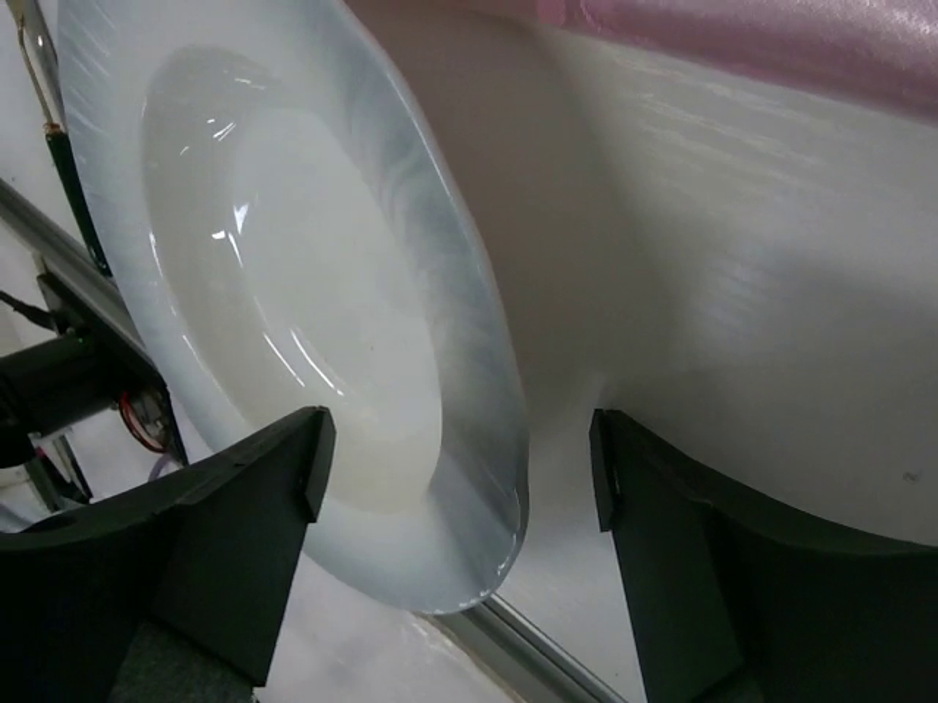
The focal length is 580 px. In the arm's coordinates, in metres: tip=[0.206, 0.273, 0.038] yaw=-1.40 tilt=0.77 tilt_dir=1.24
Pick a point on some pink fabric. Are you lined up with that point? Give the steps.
Pink fabric: at (871, 50)
Spot straight below the gripper: (514, 383)
Error right in the picture ≈ 0.065 m
Error up in the picture ≈ 0.087 m
Picture right, in the arm's axes = (cos(yaw), sin(yaw)) = (cos(-1.40), sin(-1.40)) = (0.170, -0.985)
Picture up, in the arm's axes = (-sin(yaw), cos(yaw)) = (0.985, 0.170)
Move = error right × picture right + error up × picture up = 0.065 × (0.170, -0.985) + 0.087 × (0.985, 0.170) = (0.097, -0.049) m
Target = tip + move = (0.206, 0.273) + (0.097, -0.049) = (0.303, 0.224) m
Distance to move = √(0.097² + (-0.049)²) = 0.109 m
Lined up (within 0.02 m)? 0.109 ≥ 0.02, so no
